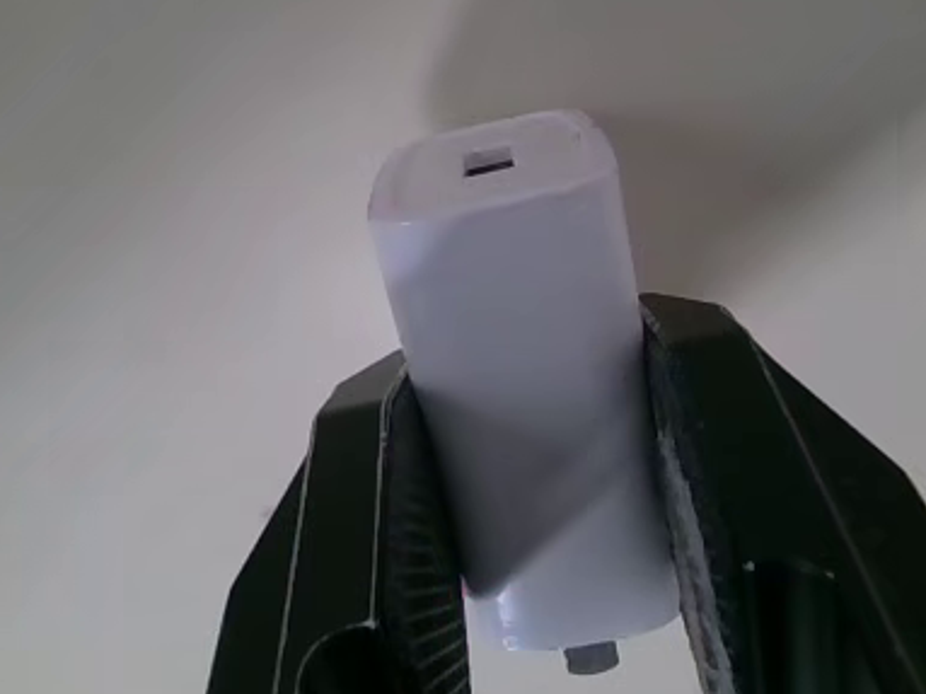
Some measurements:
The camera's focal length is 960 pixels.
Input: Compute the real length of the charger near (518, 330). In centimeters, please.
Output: 5.0 cm
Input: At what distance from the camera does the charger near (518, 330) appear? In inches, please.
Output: 3.2 in
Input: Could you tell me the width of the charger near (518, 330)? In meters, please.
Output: 0.019 m
